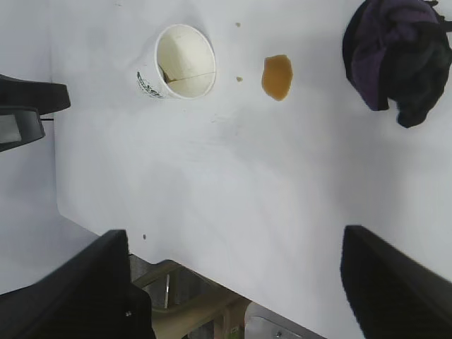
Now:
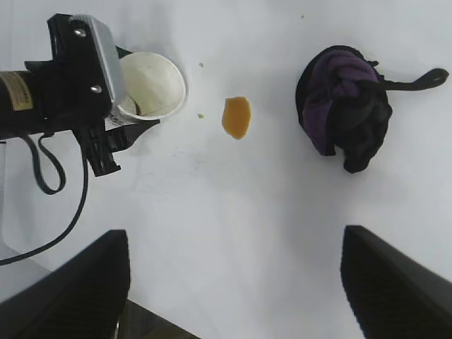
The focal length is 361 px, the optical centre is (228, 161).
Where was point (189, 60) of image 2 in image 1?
[225, 20]
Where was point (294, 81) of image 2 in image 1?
[339, 32]
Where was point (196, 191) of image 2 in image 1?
[238, 156]
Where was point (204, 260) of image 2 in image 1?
[248, 225]
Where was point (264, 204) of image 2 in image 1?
[309, 167]
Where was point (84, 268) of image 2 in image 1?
on the gripper
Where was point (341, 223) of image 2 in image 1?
[395, 183]
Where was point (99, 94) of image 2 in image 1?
moved
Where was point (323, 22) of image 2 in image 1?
out of view
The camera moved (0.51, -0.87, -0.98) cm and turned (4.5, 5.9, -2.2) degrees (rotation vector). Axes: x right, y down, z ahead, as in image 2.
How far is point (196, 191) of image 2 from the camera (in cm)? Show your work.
Match in image 1: (238, 156)
Lens distortion: small
Without the rotation = (238, 156) rotated by (-4.5, -5.9, 2.2) degrees = (200, 184)
Parallax in y = 184 - 191 = -7 px, too small to triangulate
Depth by eye ≈ 43.8 cm
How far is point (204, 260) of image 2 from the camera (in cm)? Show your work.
Match in image 1: (248, 225)
Lens distortion: small
Without the rotation = (248, 225) rotated by (-4.5, -5.9, 2.2) degrees = (208, 255)
Parallax in y = 255 - 260 = -5 px, too small to triangulate
Depth by eye ≈ 42.4 cm
